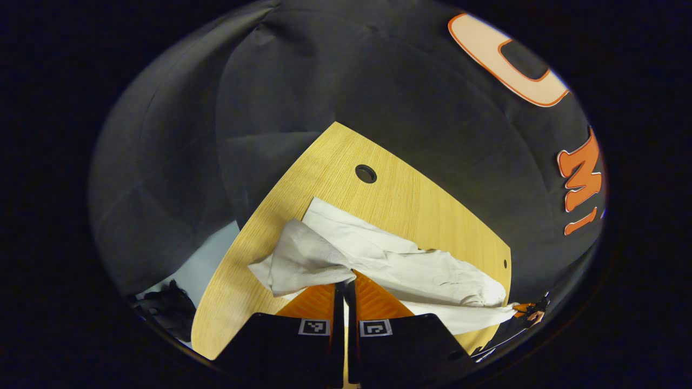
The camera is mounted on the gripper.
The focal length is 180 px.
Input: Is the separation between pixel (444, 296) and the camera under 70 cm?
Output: yep
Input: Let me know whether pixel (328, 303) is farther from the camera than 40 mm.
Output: yep
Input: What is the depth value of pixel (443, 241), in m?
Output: About 0.401 m.
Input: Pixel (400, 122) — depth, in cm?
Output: About 39.1 cm from the camera.
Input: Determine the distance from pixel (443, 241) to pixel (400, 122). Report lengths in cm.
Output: About 37.6 cm.
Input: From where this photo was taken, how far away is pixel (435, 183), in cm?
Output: Depth: 52.7 cm.
